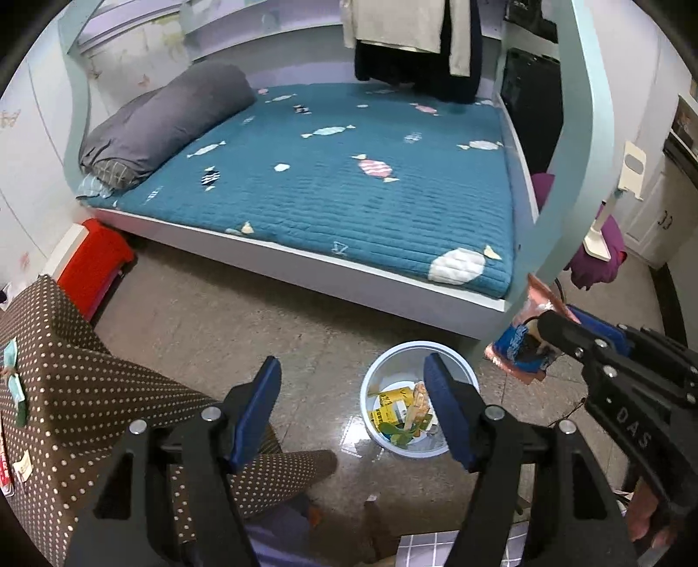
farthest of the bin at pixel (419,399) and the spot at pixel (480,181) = the bin at pixel (419,399)
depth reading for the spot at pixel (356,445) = 26.2 in
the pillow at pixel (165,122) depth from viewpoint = 29.2 in
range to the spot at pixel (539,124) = 25.9 in
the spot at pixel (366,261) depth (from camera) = 18.9 in
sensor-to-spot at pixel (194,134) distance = 35.1 in
